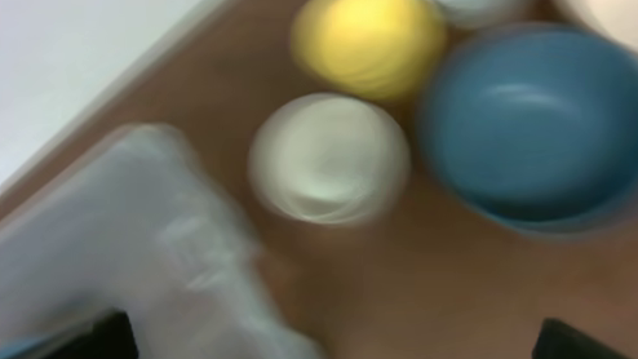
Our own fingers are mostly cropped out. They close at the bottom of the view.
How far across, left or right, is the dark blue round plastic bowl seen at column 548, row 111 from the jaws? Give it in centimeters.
Right by 19.7 cm.

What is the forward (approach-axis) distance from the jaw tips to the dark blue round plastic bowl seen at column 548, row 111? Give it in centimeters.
30.4 cm.

